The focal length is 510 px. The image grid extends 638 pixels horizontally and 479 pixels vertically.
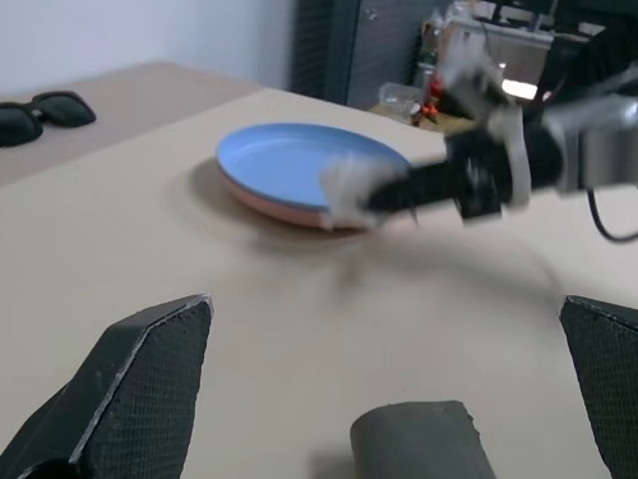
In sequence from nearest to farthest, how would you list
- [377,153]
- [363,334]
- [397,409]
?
[397,409], [363,334], [377,153]

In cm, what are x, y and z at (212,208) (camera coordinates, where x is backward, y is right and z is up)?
(-44.2, -9.2, 2.6)

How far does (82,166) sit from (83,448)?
1.572 ft

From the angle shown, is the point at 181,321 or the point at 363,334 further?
the point at 363,334

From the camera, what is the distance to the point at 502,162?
33.4 centimetres

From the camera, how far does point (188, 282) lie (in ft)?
1.142

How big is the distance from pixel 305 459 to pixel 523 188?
0.224 meters

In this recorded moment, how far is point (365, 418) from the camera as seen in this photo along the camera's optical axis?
225mm

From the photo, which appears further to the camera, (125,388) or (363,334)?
(363,334)

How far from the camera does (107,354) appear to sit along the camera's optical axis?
0.070 m

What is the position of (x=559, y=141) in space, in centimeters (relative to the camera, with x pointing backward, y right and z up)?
(-33.2, 16.0, 6.6)

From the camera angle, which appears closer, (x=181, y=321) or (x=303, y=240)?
(x=181, y=321)

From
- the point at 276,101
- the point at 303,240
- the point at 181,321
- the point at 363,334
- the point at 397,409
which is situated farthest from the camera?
the point at 276,101

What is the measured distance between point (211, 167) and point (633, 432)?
0.479 m

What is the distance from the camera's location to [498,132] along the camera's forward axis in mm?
336

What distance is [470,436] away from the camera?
0.214 meters

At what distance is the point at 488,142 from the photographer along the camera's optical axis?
0.338 m

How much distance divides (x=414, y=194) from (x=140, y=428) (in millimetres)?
307

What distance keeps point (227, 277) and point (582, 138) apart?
25.9 cm

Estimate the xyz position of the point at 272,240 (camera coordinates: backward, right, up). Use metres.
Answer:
(-0.407, -0.037, -0.002)

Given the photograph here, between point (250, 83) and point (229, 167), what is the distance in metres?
0.393

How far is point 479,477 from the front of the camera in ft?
0.642

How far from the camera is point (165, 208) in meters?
0.433
